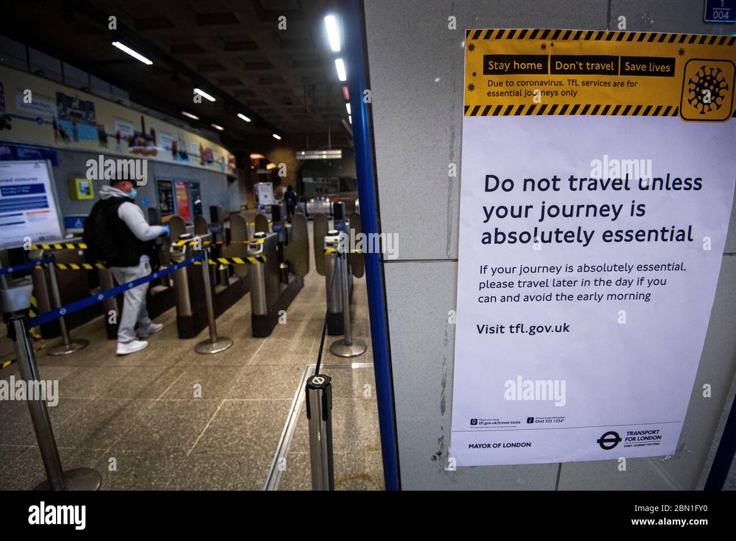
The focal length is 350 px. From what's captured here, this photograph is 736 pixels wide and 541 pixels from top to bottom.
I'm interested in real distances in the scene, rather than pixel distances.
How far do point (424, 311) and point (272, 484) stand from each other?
143 cm

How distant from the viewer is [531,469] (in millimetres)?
1424

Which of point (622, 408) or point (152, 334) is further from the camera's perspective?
point (152, 334)

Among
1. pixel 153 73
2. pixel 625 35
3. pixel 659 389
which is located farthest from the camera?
pixel 153 73

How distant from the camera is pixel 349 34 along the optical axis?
1.05 m

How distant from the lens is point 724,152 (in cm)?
116

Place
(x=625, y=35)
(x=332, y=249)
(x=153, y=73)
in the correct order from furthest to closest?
(x=153, y=73)
(x=332, y=249)
(x=625, y=35)

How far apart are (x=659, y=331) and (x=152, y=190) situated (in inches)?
423

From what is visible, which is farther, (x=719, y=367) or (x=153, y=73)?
(x=153, y=73)

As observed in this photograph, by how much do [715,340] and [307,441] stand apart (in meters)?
2.12

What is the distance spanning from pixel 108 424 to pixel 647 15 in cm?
359

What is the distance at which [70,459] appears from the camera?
2199mm

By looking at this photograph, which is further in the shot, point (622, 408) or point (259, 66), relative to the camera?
point (259, 66)

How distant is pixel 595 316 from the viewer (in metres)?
1.25

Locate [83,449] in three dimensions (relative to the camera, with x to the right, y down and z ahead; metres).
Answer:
(-1.84, 1.16, 2.28)

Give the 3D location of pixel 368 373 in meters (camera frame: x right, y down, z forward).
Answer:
(0.01, 0.93, 3.16)

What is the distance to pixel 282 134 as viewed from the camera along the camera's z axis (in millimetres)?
19125

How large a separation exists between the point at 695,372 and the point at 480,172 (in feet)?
3.70

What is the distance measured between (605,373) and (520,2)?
1286 millimetres

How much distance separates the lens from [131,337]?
364 centimetres

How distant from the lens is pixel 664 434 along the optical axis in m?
1.37

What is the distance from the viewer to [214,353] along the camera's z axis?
11.8 feet

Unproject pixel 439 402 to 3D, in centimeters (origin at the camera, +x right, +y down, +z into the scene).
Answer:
(27, 49, 133)
